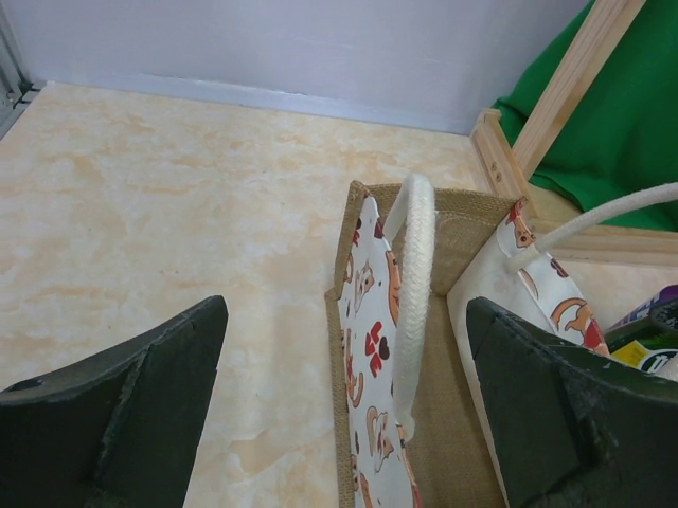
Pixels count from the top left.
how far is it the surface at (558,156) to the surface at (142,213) Around 52.8 cm, point to point.
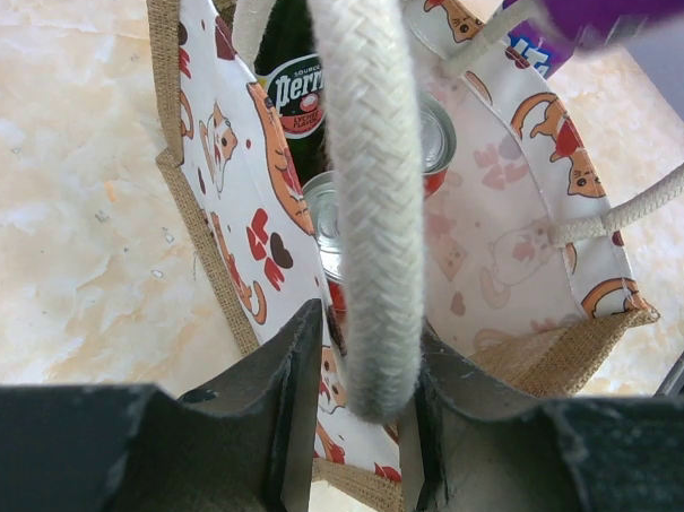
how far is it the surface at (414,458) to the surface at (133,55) Around 32.7 cm, point to point.
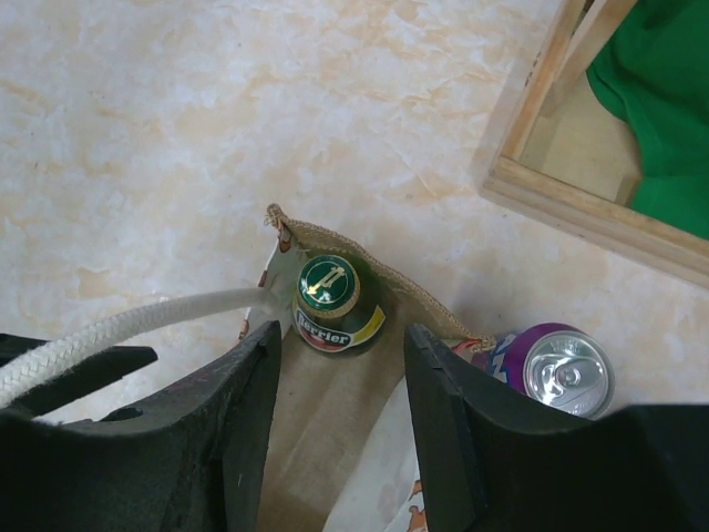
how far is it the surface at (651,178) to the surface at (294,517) Around 40.6 cm, point to point.
